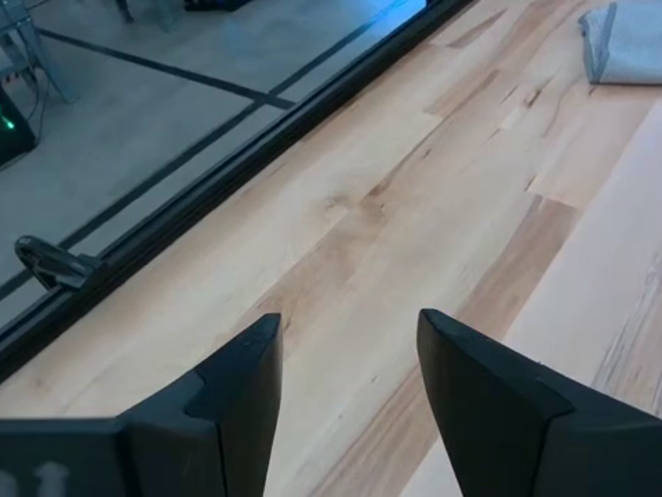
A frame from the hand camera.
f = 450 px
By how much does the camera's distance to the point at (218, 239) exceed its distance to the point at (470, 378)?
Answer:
9.7 inches.
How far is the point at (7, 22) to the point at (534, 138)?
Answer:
105.5 inches.
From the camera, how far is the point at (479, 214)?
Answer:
12.0 inches.
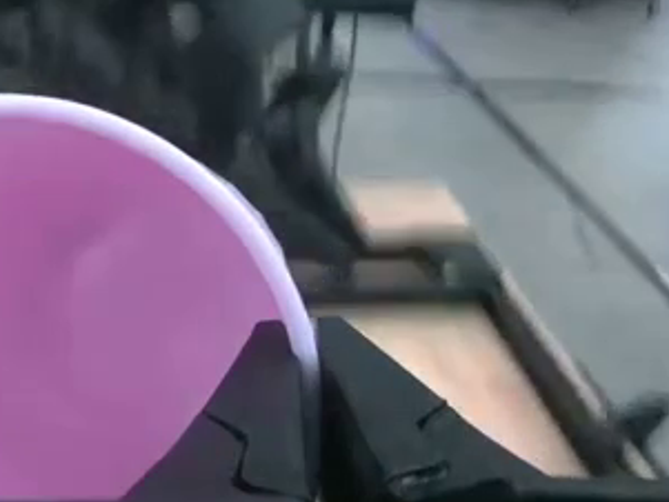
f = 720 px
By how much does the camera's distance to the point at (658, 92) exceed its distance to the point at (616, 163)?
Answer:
26.4 inches.
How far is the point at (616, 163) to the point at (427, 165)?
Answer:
31.2 inches.
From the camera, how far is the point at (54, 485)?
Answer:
5.2 inches.
